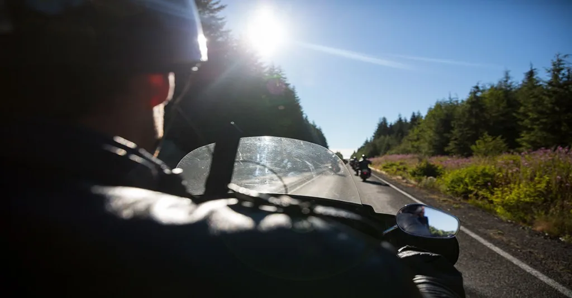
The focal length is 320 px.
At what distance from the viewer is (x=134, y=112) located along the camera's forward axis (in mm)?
928

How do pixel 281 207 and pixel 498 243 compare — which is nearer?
pixel 281 207

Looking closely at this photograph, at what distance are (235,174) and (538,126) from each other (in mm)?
33027

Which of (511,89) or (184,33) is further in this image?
(511,89)

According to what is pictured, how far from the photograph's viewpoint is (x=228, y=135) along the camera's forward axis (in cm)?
129

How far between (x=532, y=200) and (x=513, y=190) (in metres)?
1.11

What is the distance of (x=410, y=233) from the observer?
1.85 meters

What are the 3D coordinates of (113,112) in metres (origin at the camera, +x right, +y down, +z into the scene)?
(-0.47, -0.10, 0.87)

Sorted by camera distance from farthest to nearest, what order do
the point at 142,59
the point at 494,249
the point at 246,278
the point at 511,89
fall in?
the point at 511,89 > the point at 494,249 > the point at 142,59 > the point at 246,278

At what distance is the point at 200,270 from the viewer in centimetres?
54

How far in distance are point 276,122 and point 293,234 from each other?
1424 inches

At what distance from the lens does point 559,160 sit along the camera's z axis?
930cm

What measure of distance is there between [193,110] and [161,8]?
1411 centimetres

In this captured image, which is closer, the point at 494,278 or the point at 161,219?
the point at 161,219

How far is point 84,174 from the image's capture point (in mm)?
613

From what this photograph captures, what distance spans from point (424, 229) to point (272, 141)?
112 centimetres

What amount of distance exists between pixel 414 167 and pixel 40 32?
23.3m

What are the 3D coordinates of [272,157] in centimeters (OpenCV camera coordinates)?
(-8, 5, 181)

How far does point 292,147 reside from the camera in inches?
77.6

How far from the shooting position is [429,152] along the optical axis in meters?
46.8

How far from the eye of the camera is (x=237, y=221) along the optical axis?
65cm

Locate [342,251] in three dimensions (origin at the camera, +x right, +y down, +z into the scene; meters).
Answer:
(0.11, 0.20, 0.63)

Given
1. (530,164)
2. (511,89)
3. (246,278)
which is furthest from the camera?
(511,89)
